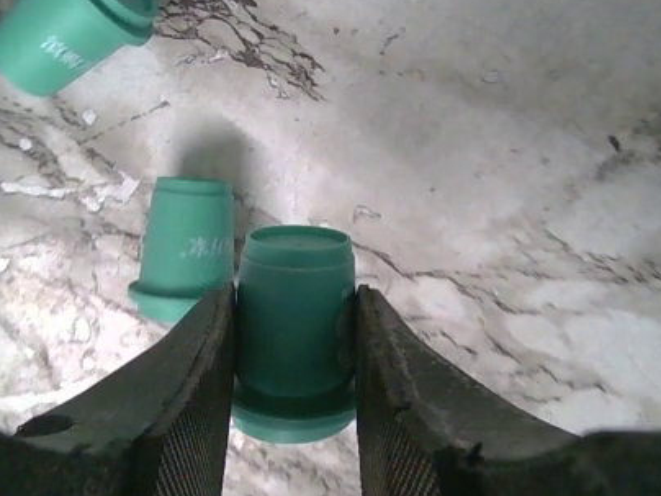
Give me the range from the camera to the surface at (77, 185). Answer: 8.4 inches
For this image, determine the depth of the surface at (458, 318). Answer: 9.2 inches
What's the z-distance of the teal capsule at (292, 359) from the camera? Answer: 5.4 inches
